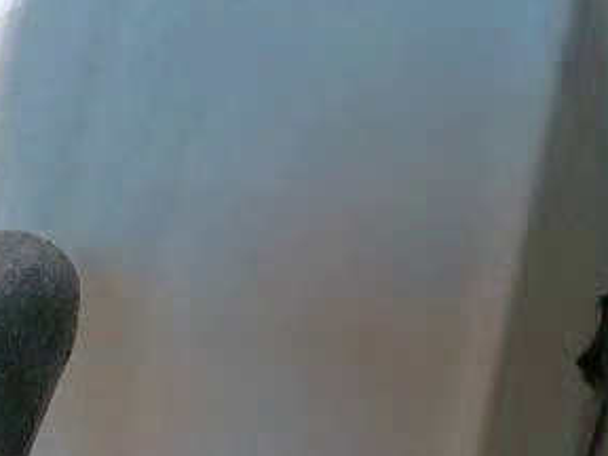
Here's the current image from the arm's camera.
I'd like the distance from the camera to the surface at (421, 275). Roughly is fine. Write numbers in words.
ten centimetres
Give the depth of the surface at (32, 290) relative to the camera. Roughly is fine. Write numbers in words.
nine centimetres
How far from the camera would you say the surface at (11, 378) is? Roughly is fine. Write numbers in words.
eight centimetres
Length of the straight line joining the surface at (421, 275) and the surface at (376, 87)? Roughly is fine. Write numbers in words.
two centimetres
